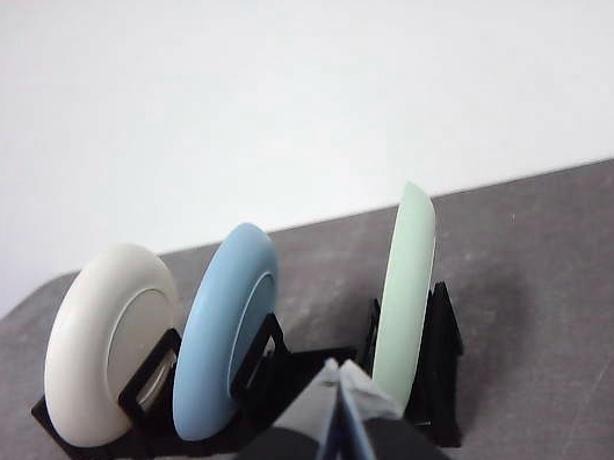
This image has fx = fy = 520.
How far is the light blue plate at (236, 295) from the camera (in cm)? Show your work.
True size ≈ 18.3 cm
Edge pixels: (184, 438), (261, 230)
Apparent size = sqrt((261 - 184)^2 + (438 - 230)^2) = 222 px
Depth = focal length * true size / apparent size = 520 * 18.3 / 222 = 42.9 cm
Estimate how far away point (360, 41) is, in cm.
70.7
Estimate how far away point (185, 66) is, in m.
0.777
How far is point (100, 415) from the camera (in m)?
0.462
